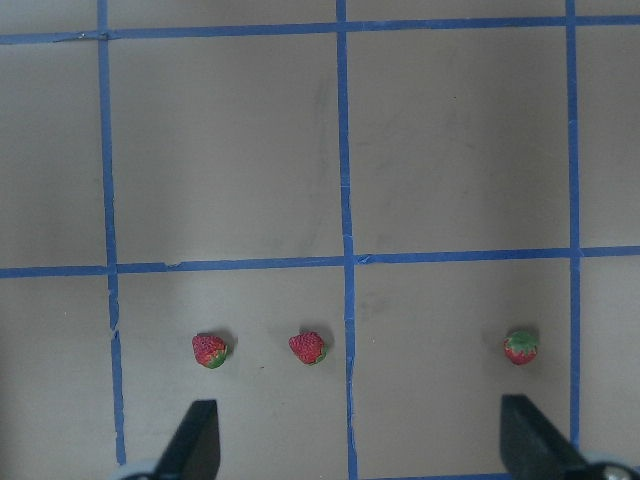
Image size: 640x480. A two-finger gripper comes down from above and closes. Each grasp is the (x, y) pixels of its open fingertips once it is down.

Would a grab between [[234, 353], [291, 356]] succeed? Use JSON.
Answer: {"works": false, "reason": "finger_hits_object"}

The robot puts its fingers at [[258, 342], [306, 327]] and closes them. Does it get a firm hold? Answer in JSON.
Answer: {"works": false, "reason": "finger_hits_object"}

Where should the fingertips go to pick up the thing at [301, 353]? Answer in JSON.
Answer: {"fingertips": [[279, 344], [336, 346]]}

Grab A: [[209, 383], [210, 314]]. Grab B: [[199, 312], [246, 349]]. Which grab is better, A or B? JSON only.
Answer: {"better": "A", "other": "slips"}

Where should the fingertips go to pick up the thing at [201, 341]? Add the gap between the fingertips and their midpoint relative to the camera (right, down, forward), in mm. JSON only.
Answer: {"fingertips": [[186, 330], [233, 366]], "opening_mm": 60, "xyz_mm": [-114, 109, 473]}

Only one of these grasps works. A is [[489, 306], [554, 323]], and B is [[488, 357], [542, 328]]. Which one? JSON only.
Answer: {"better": "B", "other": "misses"}

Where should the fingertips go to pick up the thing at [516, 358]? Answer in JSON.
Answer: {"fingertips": [[501, 366], [529, 322]]}

